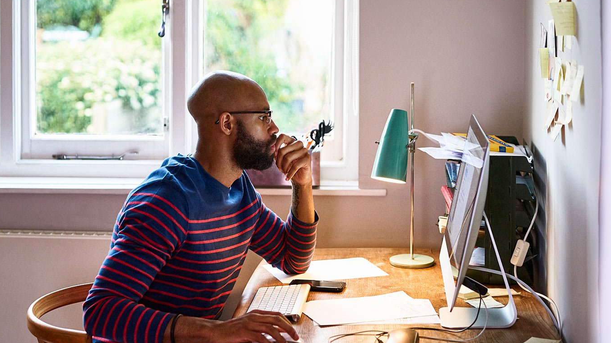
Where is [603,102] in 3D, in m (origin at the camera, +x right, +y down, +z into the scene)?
(0.50, -0.11, 0.91)

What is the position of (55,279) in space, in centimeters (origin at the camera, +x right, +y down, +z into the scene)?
(-98, 42, 216)

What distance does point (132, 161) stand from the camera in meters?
2.38

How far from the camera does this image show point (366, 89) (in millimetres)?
2048

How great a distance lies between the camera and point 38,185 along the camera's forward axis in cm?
219

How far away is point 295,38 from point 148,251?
4.56 ft

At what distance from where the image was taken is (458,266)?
105cm

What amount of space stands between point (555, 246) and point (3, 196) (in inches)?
79.2

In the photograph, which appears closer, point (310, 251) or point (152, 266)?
point (152, 266)

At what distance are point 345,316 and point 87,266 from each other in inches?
50.0

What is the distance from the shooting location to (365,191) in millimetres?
2059

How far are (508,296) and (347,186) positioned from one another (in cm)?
85

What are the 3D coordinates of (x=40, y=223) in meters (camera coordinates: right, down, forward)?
(-1.06, 0.21, 2.20)

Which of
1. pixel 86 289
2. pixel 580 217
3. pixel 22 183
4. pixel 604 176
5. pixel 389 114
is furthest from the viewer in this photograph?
pixel 22 183

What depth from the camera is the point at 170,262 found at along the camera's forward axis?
53.0 inches

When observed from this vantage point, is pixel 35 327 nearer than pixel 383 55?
Yes

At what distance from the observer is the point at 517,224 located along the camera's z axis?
1.51 meters

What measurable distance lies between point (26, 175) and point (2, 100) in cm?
33

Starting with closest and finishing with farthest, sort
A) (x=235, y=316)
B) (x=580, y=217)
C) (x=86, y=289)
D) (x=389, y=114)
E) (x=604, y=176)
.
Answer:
(x=604, y=176), (x=580, y=217), (x=235, y=316), (x=86, y=289), (x=389, y=114)

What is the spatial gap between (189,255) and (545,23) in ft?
3.80

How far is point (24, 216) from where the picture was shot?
2.21 meters

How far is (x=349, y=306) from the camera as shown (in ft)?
4.49
